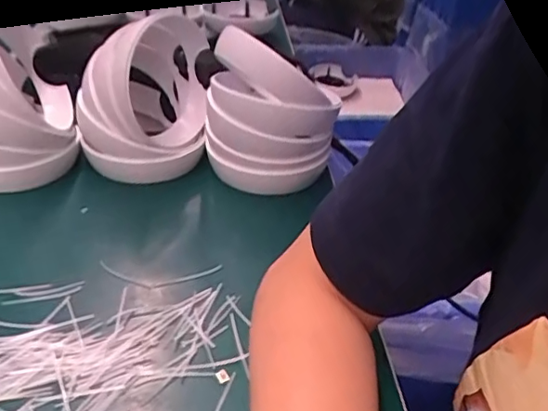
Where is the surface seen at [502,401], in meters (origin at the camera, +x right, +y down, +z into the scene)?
(0.098, 0.084, 0.245)

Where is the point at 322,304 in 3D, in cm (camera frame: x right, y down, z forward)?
(2.6, 5.2, 30.0)

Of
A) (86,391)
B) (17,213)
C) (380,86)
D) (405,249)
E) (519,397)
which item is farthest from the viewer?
(380,86)

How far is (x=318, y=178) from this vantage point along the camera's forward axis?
550 mm

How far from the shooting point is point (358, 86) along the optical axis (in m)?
1.523

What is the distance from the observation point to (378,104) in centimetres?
156.8

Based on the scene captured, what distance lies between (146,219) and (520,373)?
33.1 cm

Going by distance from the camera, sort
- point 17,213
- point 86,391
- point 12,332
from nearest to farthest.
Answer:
point 86,391 < point 12,332 < point 17,213

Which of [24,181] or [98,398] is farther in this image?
[24,181]

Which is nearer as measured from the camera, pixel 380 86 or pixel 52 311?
pixel 52 311

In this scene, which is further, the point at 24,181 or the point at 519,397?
the point at 24,181

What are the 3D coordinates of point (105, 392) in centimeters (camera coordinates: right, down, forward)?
(-9.7, 10.8, 32.8)

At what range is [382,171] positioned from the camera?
0.293 m

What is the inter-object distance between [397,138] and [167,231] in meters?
0.240

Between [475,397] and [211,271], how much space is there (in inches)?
8.42

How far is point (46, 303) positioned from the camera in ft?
1.269

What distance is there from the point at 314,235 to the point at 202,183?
23.2cm

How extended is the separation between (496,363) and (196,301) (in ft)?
0.694

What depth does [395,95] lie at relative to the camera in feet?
5.356

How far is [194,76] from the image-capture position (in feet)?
1.948

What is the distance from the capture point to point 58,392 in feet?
1.069

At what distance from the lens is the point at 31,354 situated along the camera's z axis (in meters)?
0.345

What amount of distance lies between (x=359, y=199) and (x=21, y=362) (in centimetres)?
22.3
